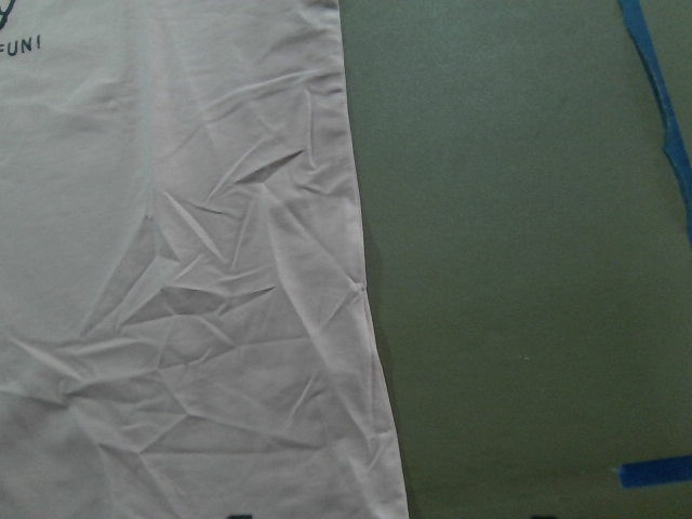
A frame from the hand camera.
> What's the z-distance of the spot at pixel (438,117) from the camera? (in millimeters)
approximately 258 millimetres
> Is the spot at pixel (418,381) less than 200 millimetres away from where the picture was taken?
no
> Let me know the depth of the spot at pixel (53,53). (in millimeters)
approximately 304 millimetres
> Give me the depth of the spot at pixel (129,426). (in millimeters)
approximately 255 millimetres
> If I'm looking through this camera, how far away is the spot at pixel (130,393)? (in millimeters)
approximately 258 millimetres
> Which has the lower depth value, the spot at pixel (560,439) or the spot at pixel (287,203)?
the spot at pixel (560,439)
